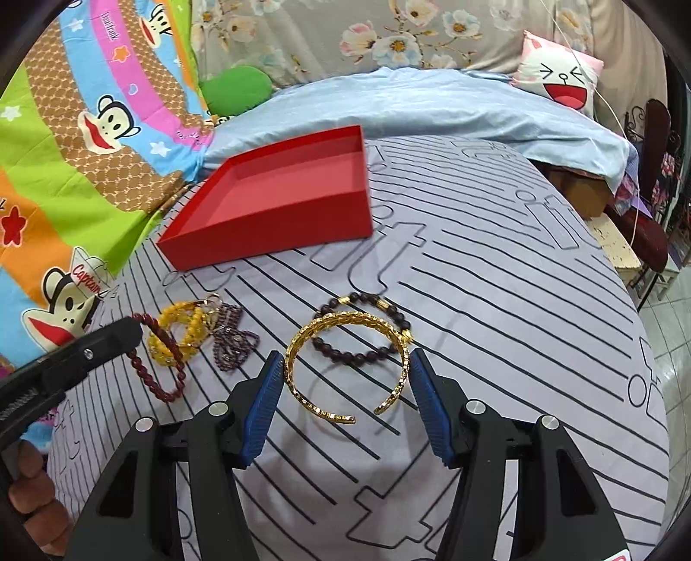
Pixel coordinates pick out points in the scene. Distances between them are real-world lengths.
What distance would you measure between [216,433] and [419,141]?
0.47 m

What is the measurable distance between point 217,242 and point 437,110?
1.631 ft

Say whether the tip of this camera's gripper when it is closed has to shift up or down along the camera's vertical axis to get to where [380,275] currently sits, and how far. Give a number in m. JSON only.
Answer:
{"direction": "up", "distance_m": 0.048}

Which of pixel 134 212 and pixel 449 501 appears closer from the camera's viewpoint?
pixel 449 501

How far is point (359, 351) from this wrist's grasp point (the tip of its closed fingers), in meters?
0.05

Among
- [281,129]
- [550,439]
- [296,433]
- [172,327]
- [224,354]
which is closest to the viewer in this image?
[550,439]

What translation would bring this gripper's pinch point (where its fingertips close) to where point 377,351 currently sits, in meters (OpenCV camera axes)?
(0.019, 0.004, 0.043)

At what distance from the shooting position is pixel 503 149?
347 mm

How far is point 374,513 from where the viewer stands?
0.10m

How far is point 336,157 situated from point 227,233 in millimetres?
244

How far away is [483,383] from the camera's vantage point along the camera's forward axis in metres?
0.14

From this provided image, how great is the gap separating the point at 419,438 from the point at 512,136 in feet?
1.96

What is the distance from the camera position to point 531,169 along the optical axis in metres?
0.29

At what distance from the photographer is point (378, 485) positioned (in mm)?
116

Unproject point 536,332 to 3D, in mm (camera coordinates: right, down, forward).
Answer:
(131, 29, 150)

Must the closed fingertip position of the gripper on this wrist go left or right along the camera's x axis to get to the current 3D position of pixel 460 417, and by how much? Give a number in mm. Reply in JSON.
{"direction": "right", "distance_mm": 35}

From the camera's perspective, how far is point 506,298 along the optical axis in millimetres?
174

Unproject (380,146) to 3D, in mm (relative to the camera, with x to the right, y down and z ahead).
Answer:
(55, -240, 397)

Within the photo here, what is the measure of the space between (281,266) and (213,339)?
0.299 ft

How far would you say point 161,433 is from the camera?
0.06m

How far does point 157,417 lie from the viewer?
0.16 metres

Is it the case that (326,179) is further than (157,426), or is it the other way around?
(326,179)

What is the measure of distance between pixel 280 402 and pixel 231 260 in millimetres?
169

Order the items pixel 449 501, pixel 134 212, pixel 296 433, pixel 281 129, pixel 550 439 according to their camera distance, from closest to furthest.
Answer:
pixel 550 439 < pixel 449 501 < pixel 296 433 < pixel 134 212 < pixel 281 129

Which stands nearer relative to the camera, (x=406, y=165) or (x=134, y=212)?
(x=406, y=165)

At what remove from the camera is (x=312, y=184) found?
0.34 m

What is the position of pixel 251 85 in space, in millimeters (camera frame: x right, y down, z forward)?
(-428, -926, 888)
